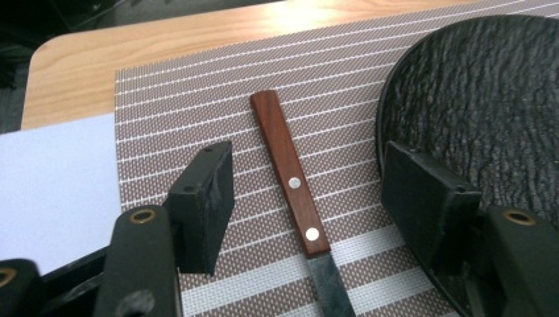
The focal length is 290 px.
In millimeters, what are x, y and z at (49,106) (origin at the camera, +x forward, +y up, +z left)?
(198, 36, 160)

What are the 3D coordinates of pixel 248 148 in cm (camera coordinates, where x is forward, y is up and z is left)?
(16.6, 0.6, 1.8)

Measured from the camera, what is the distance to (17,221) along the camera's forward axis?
146 millimetres

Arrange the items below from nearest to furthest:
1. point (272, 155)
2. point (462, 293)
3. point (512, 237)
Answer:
point (512, 237) < point (462, 293) < point (272, 155)

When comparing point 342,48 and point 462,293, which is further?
point 342,48

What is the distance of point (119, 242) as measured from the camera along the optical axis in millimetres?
60

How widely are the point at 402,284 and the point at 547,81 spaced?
0.513ft

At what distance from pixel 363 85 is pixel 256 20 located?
0.354 ft

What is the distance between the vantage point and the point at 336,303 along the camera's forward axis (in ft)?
0.428

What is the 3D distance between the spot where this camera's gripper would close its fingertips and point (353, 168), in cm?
6.1

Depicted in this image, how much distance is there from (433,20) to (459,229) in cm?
20.6

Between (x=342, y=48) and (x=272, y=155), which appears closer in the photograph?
(x=272, y=155)

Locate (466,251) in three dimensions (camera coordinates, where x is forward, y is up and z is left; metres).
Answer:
(0.074, -0.024, -0.048)

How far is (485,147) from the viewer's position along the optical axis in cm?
15.9

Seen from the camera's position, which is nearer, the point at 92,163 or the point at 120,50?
the point at 92,163

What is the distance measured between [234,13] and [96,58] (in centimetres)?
11.3

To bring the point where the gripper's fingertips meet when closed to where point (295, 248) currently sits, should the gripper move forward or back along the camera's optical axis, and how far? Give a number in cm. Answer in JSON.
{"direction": "forward", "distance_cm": 3.2}

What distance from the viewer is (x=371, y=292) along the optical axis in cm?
13.5

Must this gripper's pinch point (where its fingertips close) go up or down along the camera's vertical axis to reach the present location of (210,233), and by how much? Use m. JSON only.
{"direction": "down", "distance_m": 0.018}

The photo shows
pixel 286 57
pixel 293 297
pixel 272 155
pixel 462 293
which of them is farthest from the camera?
pixel 286 57

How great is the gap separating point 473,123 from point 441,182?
0.378 ft

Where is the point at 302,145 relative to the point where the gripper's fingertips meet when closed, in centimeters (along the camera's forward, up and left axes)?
(5.7, 0.9, -0.4)

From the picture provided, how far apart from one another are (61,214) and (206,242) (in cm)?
11.9

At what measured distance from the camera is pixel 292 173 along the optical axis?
150mm

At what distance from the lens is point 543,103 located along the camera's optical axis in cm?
17.1

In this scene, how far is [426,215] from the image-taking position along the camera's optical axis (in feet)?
0.265

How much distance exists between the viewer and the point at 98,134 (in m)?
0.168
